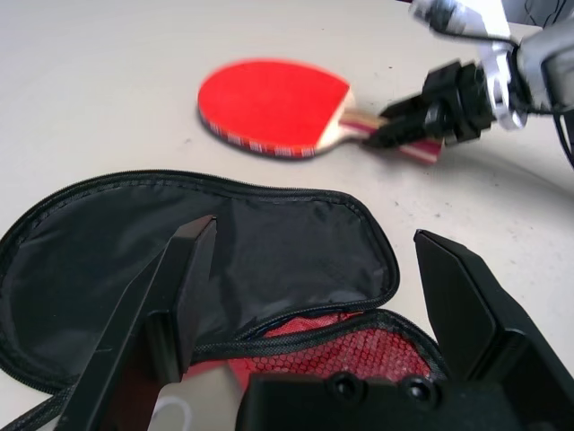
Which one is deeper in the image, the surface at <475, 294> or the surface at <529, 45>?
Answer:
the surface at <529, 45>
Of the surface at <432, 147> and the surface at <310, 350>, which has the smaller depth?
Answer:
the surface at <310, 350>
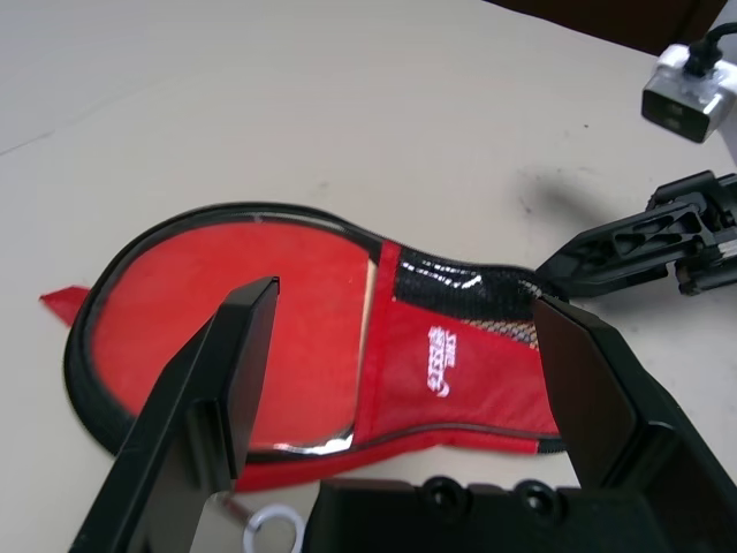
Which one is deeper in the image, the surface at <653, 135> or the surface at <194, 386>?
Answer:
the surface at <653, 135>
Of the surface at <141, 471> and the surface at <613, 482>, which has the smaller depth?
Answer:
the surface at <141, 471>
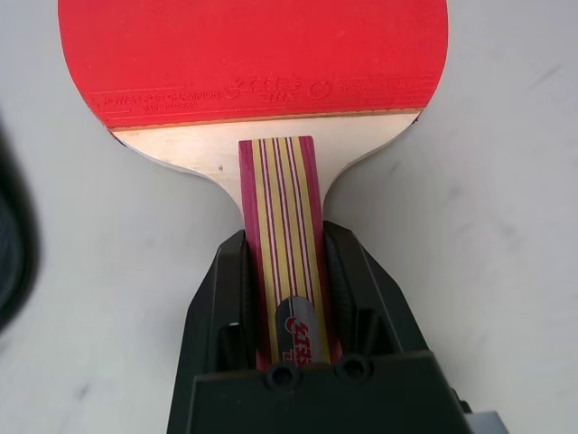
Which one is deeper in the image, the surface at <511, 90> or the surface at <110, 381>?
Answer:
the surface at <511, 90>
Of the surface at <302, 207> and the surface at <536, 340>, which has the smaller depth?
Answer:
the surface at <302, 207>
